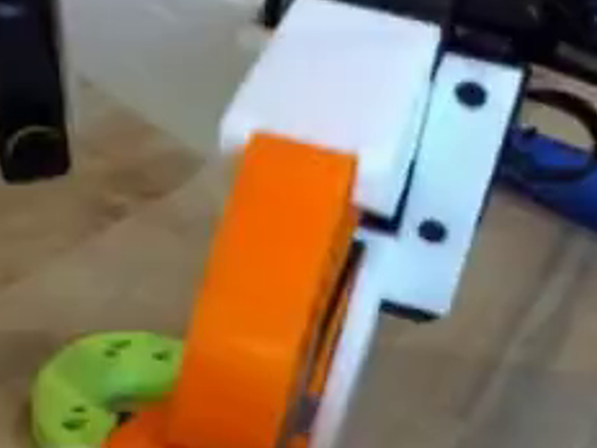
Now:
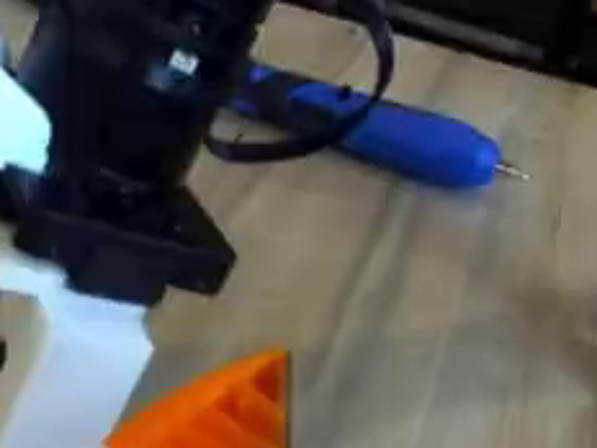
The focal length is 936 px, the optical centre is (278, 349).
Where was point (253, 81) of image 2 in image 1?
hidden
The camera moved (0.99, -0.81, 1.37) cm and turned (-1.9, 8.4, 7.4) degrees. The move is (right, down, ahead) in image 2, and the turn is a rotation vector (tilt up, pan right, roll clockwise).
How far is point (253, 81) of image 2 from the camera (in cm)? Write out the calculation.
In image 1: hidden, so can't triangulate
Depth ≈ 68.3 cm
